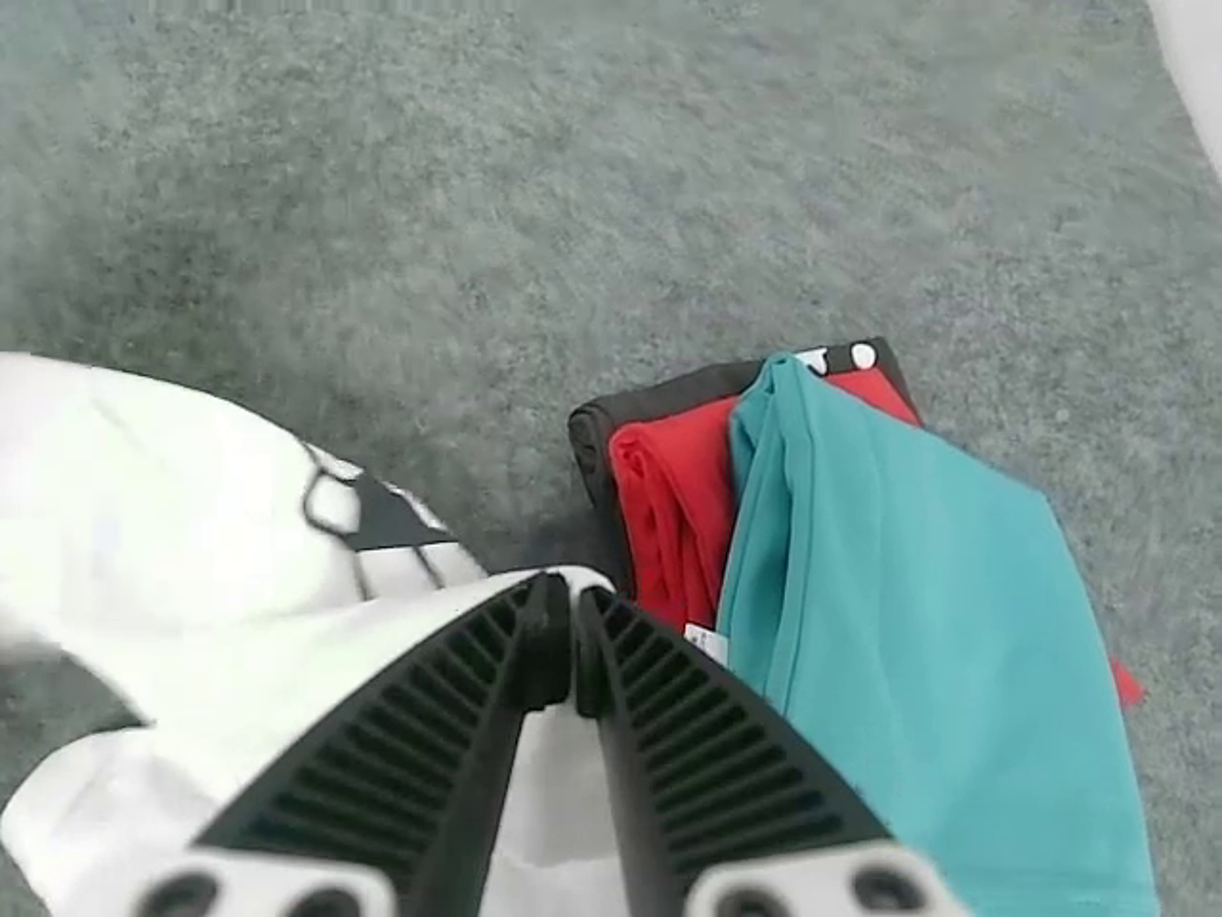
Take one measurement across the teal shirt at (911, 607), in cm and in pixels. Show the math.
Actual size ≈ 18.1 cm
Opposite edges: (731, 425), (1146, 845)
Apparent size = √((1146 − 731)² + (845 − 425)²) = 590 px
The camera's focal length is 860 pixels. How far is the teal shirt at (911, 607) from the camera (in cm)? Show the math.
Depth = focal length × actual size / apparent size = 860 × 18.1 / 590 = 26.4 cm
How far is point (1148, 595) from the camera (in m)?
0.371
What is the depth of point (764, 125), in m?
0.418
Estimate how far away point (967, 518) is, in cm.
30.8
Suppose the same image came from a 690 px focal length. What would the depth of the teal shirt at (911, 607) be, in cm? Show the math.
Depth = focal length × actual size / apparent size = 690 × 18.1 / 590 = 21.2 cm
